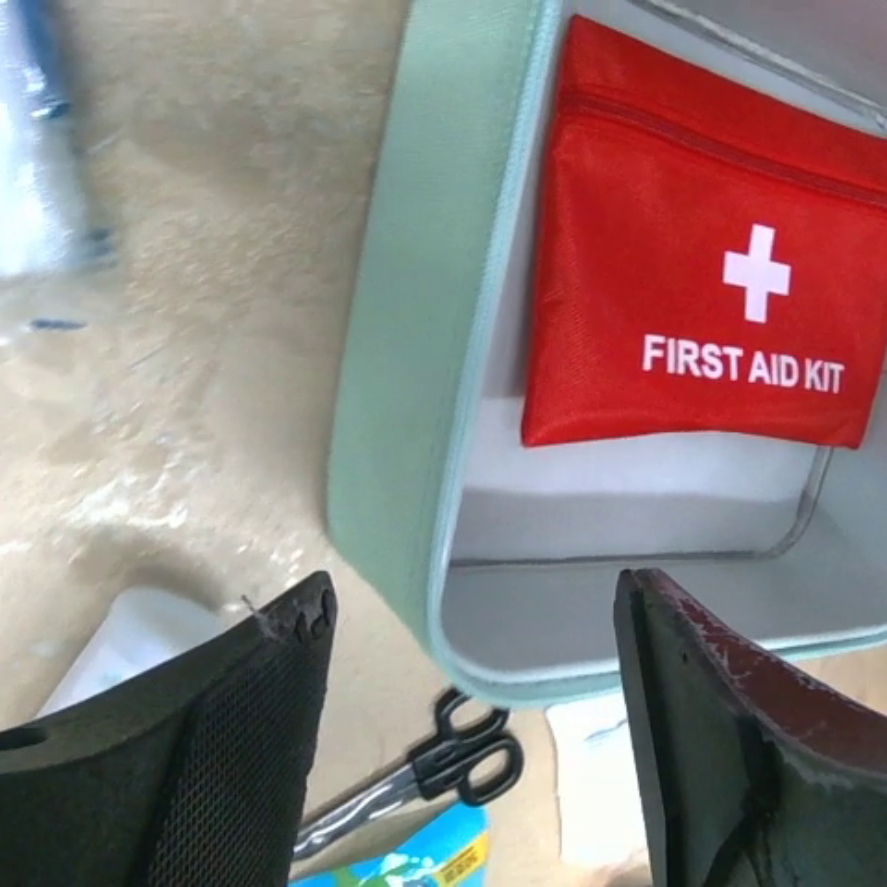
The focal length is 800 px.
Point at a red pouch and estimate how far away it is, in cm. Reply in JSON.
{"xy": [725, 211], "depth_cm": 29.1}
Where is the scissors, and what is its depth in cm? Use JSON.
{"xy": [442, 762], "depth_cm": 32.7}
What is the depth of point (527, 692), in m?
0.232
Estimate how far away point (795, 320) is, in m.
0.321
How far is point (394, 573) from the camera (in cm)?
22.0
